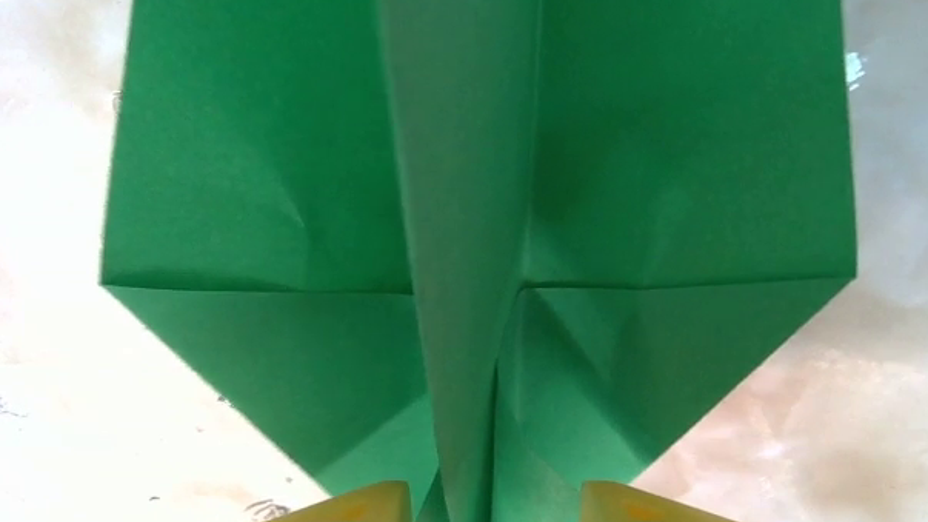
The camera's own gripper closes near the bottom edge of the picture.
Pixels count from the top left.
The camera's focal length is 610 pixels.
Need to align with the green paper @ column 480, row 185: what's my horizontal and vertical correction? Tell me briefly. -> Translate 0.2 centimetres left and 4.7 centimetres up.
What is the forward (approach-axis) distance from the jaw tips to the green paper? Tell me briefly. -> About 1.4 centimetres along the axis.
